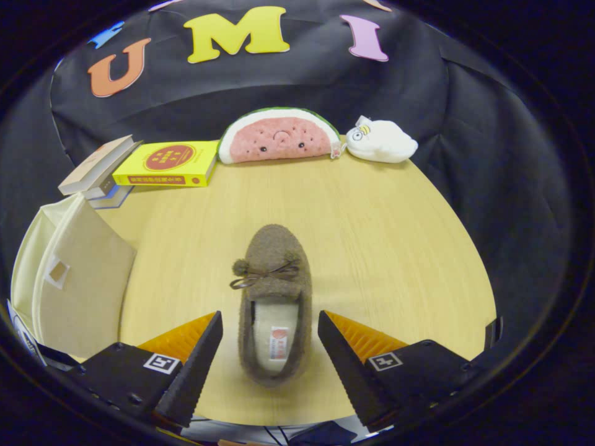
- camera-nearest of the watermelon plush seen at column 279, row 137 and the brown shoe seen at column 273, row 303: brown shoe
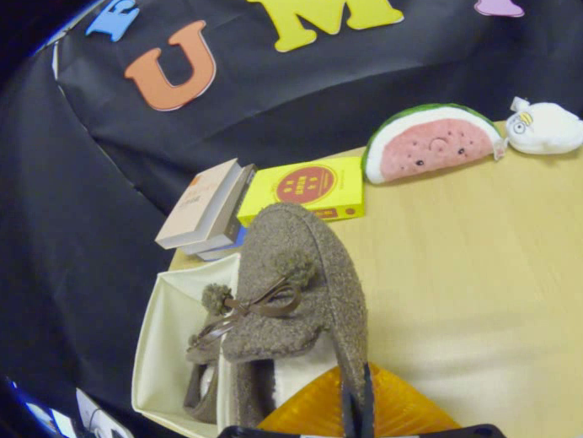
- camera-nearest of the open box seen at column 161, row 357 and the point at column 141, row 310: open box seen at column 161, row 357
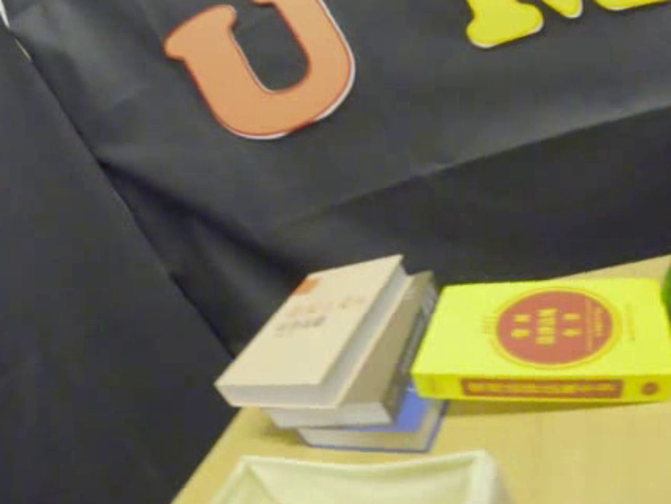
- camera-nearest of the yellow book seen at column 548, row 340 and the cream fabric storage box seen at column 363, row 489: cream fabric storage box
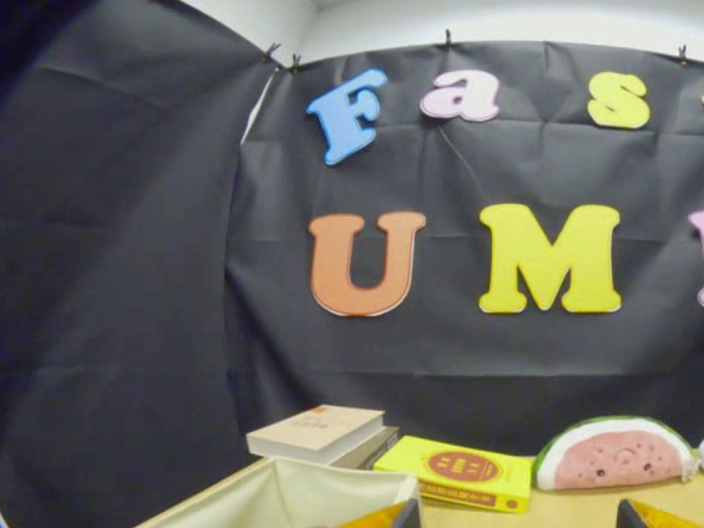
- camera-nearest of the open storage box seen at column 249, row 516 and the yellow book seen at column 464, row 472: open storage box
